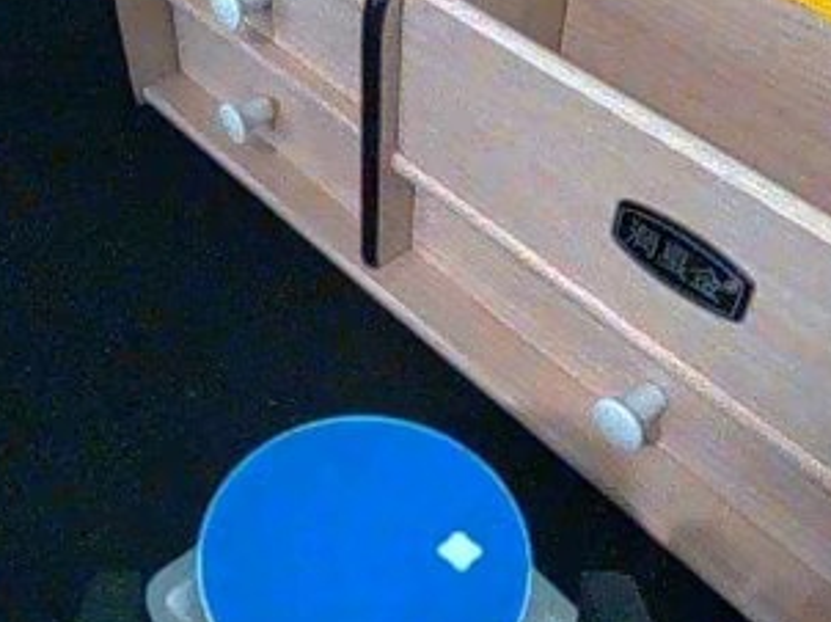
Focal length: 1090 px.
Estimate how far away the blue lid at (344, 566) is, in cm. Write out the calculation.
Physical span ≈ 5.3 cm
Edges: (196, 566), (529, 566)
Span in pixels = 529 - 196 = 333 px
Distance = focal length × physical span / span in pixels = 1090 × 5.3 / 333 = 17.3 cm
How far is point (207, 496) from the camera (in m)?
0.246
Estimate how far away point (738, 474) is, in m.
0.221
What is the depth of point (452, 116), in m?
0.235
